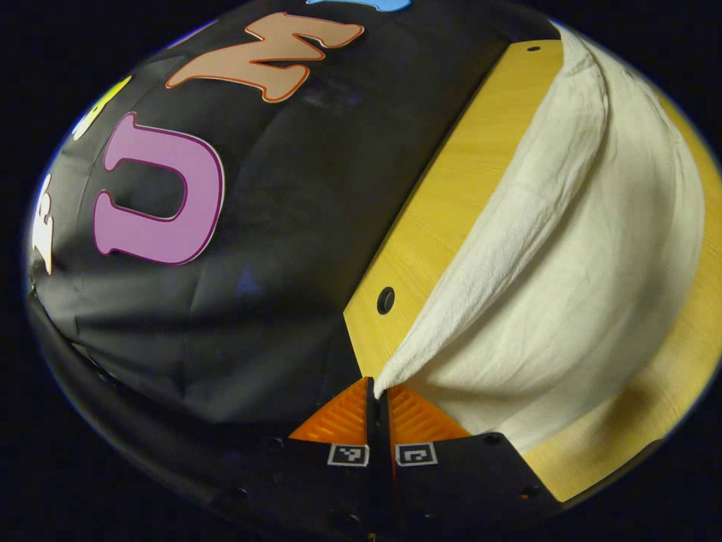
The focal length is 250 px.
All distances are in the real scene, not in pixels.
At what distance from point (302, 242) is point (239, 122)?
31.4 cm

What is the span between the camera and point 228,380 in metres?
0.53

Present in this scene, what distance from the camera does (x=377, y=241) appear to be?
1.860 feet

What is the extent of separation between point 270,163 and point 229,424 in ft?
2.59

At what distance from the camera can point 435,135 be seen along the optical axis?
460 millimetres

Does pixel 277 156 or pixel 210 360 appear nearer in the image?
pixel 277 156

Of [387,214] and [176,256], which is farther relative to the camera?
[387,214]

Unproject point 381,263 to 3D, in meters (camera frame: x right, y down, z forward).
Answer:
(0.046, -0.020, 0.537)

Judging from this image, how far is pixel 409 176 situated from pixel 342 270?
296 millimetres

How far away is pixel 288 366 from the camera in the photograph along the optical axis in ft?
1.95

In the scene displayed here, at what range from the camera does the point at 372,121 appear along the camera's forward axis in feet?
1.33

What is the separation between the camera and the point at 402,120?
1.382 feet

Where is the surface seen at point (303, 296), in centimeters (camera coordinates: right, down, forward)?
(-13.7, 6.9, 55.7)

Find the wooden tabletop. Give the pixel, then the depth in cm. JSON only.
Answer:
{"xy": [441, 211], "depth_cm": 40.3}

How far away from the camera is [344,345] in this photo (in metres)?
0.65

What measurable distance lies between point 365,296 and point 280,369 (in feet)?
1.11

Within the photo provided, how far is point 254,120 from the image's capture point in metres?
0.32
